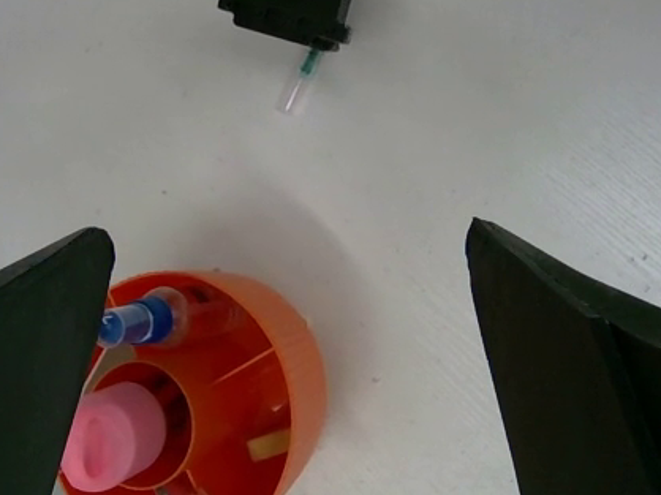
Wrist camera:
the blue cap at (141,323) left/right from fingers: left: 7 cm
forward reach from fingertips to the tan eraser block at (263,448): 2 cm
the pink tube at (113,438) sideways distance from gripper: left: 8 cm
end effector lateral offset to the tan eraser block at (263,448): left: 2 cm
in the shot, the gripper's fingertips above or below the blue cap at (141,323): above
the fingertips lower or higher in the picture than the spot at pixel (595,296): higher
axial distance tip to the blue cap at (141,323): 5 cm
